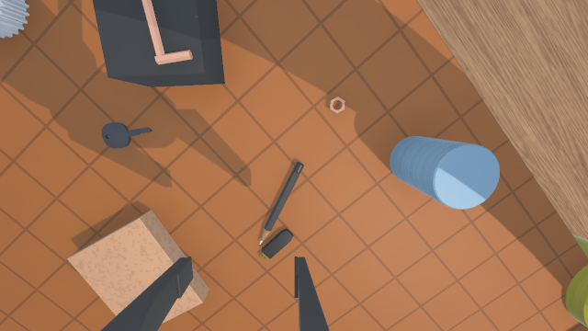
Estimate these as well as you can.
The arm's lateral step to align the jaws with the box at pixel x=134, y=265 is 118 mm to the left.
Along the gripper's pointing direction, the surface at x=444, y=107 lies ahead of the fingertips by 84 mm.
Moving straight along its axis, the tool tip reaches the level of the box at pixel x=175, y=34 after 28 mm.
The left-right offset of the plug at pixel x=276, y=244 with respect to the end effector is 16 mm to the right.
